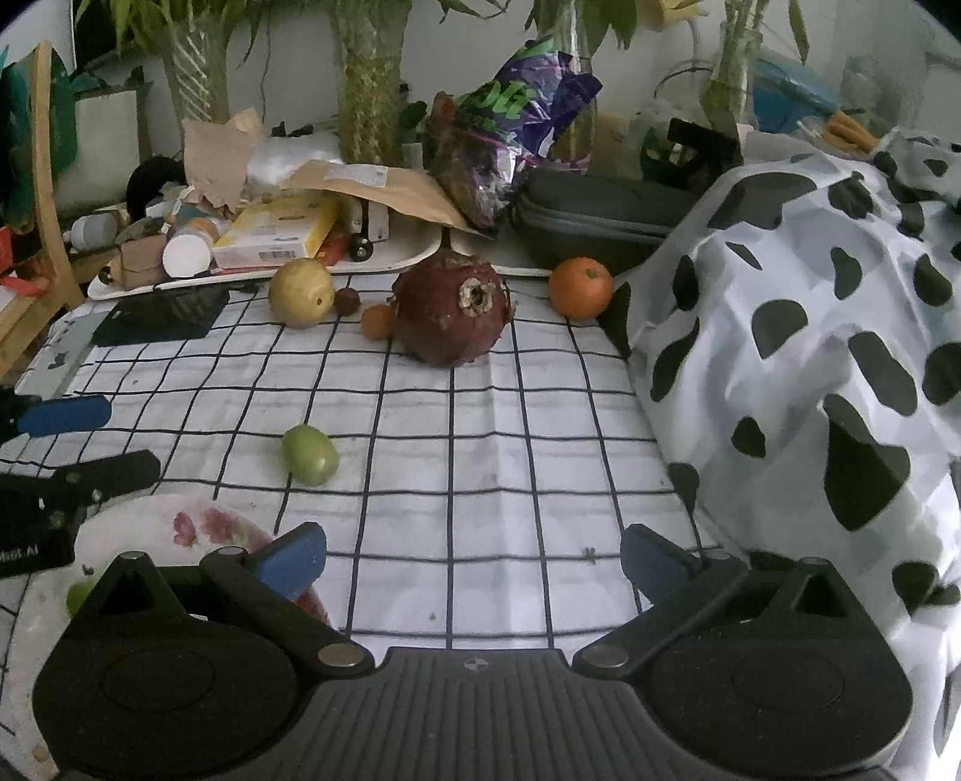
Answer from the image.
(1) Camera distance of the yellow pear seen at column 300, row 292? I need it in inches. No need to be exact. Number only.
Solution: 12
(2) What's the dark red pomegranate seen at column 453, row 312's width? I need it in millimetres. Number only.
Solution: 76
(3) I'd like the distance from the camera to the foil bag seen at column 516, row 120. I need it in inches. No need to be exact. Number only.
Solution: 14
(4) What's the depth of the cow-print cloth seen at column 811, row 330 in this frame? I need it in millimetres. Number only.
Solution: 233
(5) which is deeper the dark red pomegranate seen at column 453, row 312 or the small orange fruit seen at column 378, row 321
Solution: small orange fruit
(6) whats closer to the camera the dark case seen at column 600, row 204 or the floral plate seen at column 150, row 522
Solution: floral plate
